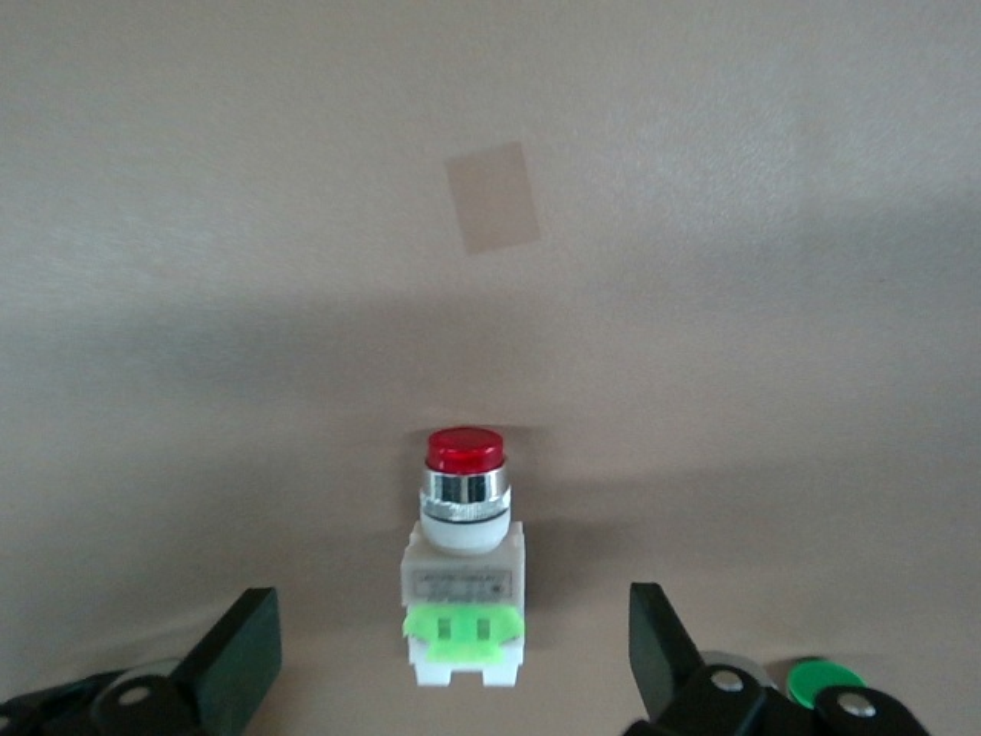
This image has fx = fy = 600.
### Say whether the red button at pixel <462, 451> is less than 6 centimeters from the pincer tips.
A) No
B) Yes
B) Yes

